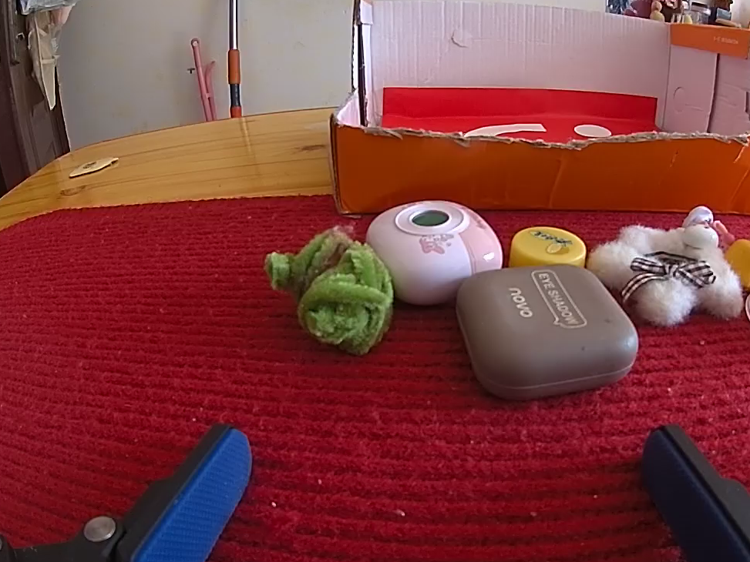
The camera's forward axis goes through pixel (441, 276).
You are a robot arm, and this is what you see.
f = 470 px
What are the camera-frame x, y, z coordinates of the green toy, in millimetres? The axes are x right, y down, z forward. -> -30, -3, 133
